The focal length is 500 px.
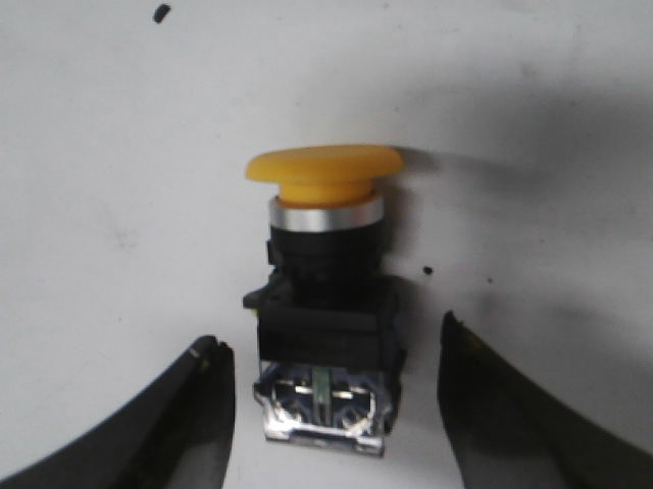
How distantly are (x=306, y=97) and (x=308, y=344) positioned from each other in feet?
0.22

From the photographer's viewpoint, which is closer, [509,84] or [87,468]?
[87,468]

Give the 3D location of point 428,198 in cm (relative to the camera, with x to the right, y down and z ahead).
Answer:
(2.9, -1.0, 13.8)

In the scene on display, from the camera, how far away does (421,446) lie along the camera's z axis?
0.502ft

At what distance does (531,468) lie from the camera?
0.257ft

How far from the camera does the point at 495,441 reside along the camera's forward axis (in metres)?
0.09

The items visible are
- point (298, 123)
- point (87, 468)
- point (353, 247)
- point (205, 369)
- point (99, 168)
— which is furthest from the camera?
point (99, 168)

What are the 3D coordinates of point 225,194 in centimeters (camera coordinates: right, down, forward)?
(-3.0, -1.2, 15.5)

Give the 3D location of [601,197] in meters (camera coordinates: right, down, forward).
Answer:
(0.069, -0.009, 0.126)

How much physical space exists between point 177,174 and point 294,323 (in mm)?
66

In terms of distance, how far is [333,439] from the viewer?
0.429 feet

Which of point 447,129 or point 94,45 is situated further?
point 94,45

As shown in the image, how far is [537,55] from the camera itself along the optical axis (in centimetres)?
12.4

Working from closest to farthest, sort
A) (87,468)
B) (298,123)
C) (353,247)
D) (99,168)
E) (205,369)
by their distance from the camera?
(87,468)
(205,369)
(353,247)
(298,123)
(99,168)

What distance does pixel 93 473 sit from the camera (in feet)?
0.21

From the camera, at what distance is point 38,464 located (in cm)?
6.8

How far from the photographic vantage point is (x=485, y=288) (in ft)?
0.46

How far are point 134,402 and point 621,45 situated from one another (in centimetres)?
12.8

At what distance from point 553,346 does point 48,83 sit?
0.568 feet

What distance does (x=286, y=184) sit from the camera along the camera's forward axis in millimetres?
118

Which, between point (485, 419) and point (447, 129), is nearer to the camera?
point (485, 419)

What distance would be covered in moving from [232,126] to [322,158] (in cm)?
4.9

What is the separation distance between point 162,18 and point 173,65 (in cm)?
1.3
